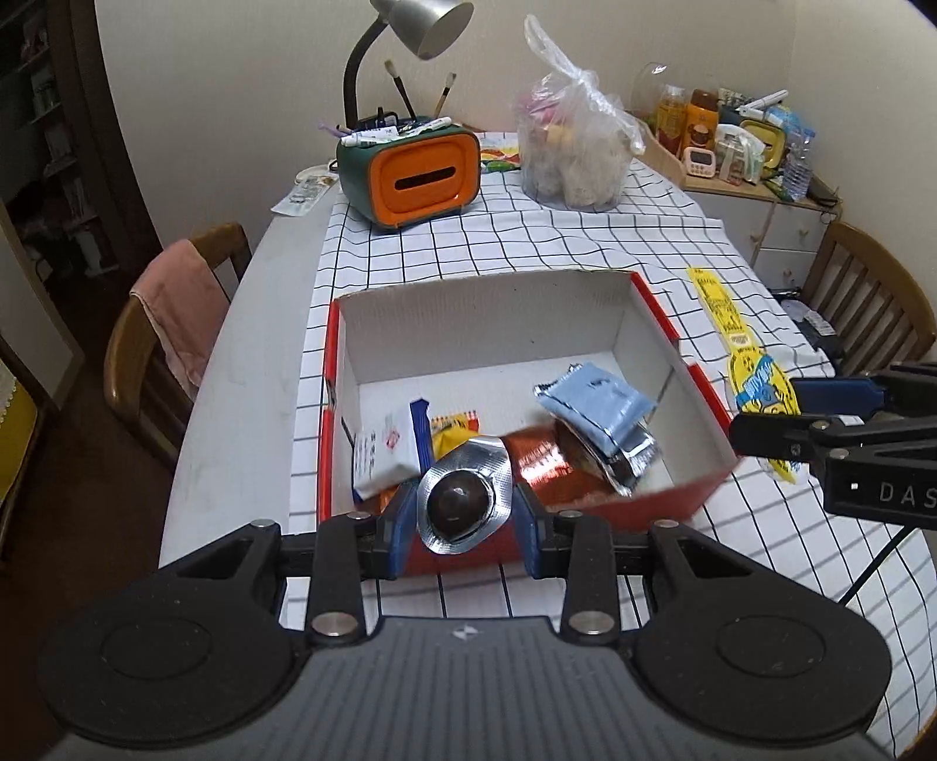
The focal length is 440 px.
Ranking the dark chocolate ball and the desk lamp by depth, the farther comes out as the desk lamp.
Ranking the blue packet located at (593, 400) and the pink cloth by depth, the farther comes out as the pink cloth.
Taking depth into account, the pink cloth located at (180, 294) and the dark chocolate ball located at (457, 506) are 669mm apart.
The dark chocolate ball measures 24mm across.
